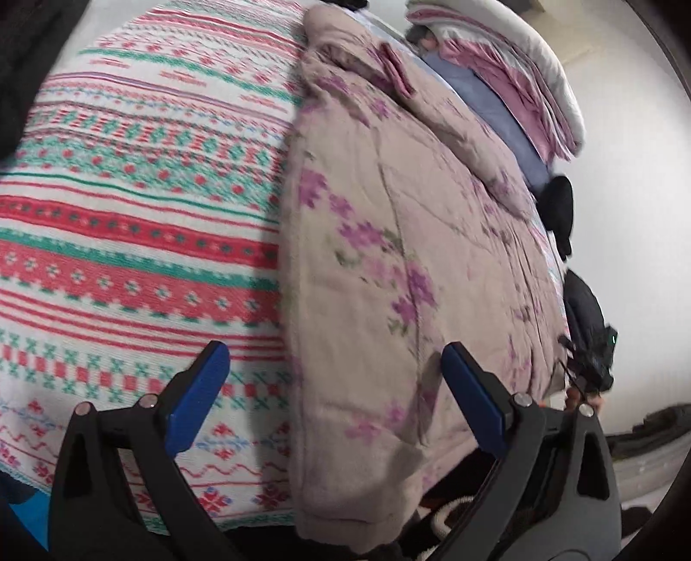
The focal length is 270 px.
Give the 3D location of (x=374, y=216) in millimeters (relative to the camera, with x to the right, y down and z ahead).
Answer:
(20, -31, 135)

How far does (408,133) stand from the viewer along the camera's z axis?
210 millimetres

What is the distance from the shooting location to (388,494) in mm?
79

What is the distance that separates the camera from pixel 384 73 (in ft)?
0.712

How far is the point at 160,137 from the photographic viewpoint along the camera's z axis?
0.109 meters

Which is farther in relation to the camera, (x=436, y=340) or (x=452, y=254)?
(x=452, y=254)

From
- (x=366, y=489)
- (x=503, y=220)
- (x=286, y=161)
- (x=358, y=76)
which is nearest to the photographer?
(x=366, y=489)

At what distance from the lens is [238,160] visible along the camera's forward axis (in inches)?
5.39

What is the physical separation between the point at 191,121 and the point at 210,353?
0.133 m

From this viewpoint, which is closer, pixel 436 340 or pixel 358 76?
pixel 436 340

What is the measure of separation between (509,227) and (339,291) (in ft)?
1.212

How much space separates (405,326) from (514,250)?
0.997 feet

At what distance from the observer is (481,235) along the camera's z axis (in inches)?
8.96

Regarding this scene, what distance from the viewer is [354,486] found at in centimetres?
7.8

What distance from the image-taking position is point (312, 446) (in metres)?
0.083

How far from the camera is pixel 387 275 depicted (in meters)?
0.122

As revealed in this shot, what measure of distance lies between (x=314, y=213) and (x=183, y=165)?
0.251 ft

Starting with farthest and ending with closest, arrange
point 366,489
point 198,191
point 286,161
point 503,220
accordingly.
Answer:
1. point 503,220
2. point 286,161
3. point 198,191
4. point 366,489

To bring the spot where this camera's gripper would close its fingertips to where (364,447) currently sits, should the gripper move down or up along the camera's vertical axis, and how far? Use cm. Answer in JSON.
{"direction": "down", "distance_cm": 2.9}

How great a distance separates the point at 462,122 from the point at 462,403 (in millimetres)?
324

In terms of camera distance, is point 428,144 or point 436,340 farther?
point 428,144

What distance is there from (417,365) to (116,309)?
0.427ft

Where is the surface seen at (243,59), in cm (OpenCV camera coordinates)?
(-8.7, -20.7, 17.8)

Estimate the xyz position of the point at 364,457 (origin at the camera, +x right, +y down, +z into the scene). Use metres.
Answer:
(0.011, 0.068, 0.084)

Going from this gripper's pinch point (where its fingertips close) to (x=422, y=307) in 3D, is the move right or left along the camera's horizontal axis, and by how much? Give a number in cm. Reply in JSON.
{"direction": "right", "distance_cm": 4.3}

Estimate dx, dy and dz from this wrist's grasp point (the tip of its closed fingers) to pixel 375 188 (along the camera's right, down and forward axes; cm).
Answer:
(2.3, -8.6, 1.5)

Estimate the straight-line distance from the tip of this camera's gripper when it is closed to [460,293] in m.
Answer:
0.089
